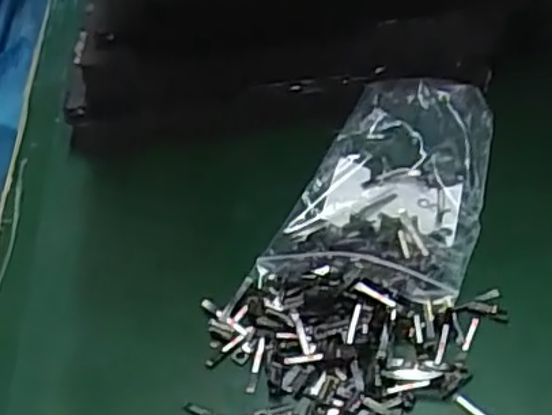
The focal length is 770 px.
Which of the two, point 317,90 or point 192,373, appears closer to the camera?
point 192,373

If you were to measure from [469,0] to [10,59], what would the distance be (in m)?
0.633

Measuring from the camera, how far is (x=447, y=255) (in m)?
0.366

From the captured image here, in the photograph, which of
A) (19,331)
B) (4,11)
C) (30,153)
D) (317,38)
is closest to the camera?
(19,331)

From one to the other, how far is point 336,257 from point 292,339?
4.2 centimetres

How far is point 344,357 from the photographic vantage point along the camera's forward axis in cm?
33.0

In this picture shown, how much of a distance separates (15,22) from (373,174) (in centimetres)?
63.6

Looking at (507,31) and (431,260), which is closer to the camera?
(431,260)

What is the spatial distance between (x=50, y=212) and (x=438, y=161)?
21.5cm

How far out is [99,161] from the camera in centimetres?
46.3

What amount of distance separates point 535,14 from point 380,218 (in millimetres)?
180

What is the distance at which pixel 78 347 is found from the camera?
0.362 m

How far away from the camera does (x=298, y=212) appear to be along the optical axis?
15.67 inches

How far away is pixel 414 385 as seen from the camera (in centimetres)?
32.3

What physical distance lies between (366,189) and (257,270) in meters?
0.086

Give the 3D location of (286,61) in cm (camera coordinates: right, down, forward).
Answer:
(0.6, -8.2, 44.7)

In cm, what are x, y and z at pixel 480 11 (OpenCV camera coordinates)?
(11.9, -11.3, 45.6)

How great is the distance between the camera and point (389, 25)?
1.412 ft

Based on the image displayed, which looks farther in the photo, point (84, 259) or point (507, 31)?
point (507, 31)

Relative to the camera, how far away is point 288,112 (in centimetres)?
46.6

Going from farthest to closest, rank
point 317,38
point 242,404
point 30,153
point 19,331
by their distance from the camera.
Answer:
point 30,153, point 317,38, point 19,331, point 242,404

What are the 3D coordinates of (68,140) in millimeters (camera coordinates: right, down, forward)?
(-124, -39, 469)

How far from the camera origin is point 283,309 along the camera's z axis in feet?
1.149
